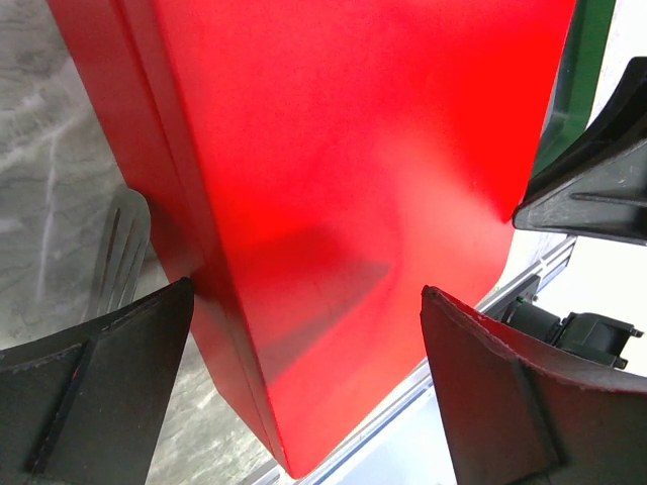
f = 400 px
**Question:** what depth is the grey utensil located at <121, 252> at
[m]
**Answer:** It's roughly 0.148 m from the lens.

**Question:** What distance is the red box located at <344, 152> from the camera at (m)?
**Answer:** I'd say 0.112 m.

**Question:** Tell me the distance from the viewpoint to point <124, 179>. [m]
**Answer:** The camera is 0.144 m from point <124, 179>.

